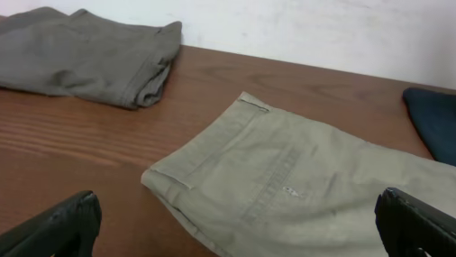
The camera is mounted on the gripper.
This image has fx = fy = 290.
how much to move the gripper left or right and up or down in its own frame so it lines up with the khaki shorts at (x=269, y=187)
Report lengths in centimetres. Shift 3.4 centimetres to the right and 15.2 centimetres down.
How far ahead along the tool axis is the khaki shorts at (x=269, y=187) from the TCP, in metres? Approx. 0.175 metres.
